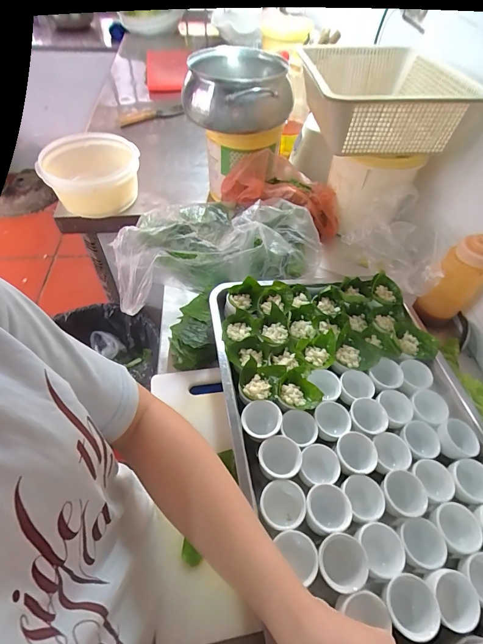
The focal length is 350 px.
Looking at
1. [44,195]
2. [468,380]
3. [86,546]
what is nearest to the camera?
[86,546]

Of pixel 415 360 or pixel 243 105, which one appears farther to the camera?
pixel 243 105

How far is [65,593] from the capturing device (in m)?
0.23

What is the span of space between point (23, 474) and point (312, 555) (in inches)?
11.72

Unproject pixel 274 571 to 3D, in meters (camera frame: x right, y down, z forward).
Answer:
(0.024, 0.183, 0.253)

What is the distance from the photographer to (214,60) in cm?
74.7

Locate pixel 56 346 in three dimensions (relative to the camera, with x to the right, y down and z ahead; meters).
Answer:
(-0.140, 0.018, 0.262)

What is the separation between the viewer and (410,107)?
509 mm

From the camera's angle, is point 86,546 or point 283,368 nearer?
point 86,546

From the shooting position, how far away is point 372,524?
0.39 m

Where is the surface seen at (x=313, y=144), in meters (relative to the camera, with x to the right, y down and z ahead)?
(0.175, -0.433, 0.844)

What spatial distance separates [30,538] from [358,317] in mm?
514

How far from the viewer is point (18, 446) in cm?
19.6

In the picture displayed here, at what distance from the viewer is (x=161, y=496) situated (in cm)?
30.9

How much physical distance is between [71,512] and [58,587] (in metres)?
0.04

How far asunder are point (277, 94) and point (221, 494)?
711 millimetres

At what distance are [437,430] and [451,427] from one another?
0.066ft

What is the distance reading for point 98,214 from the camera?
0.83 metres

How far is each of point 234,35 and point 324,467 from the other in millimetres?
1743

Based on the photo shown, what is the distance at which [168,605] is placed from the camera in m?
0.36

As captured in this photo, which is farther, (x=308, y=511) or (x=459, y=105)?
(x=459, y=105)

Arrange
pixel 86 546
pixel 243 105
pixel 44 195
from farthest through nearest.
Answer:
pixel 44 195, pixel 243 105, pixel 86 546

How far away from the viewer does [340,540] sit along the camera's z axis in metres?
0.37
